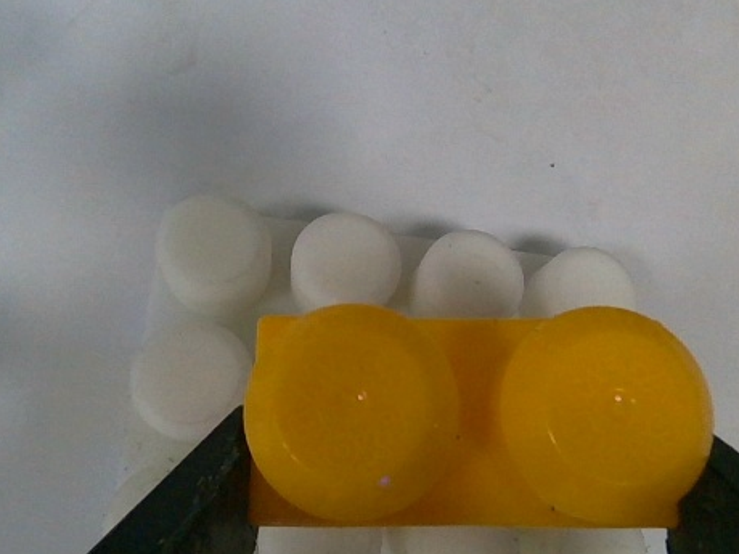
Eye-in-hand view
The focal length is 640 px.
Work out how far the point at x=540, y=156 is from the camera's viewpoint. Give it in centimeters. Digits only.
20.5
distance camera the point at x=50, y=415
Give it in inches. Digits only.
6.1
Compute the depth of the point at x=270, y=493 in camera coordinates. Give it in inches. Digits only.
3.4
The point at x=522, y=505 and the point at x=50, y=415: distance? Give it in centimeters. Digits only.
12.0
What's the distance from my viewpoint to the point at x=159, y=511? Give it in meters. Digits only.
0.074
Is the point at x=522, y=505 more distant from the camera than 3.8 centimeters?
Yes.
